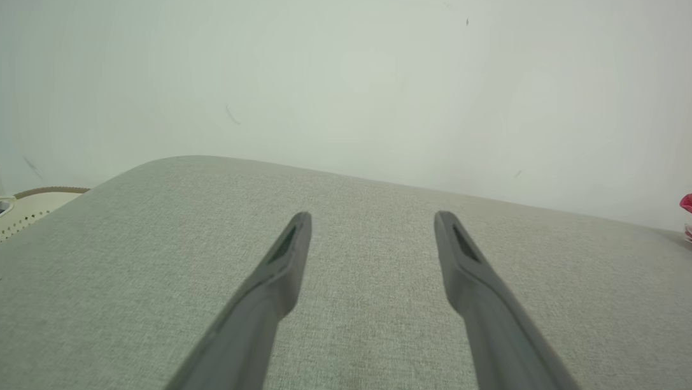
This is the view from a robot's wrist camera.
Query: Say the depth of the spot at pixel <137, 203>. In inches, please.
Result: 12.6
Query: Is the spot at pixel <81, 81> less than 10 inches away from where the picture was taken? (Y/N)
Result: N
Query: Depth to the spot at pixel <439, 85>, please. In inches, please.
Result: 20.9
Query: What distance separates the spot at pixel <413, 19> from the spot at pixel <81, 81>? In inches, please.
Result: 23.4
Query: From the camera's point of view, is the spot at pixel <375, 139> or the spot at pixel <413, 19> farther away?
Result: spot at pixel <375, 139>
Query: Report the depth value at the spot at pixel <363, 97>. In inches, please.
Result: 21.7
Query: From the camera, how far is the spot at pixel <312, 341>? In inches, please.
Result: 7.5
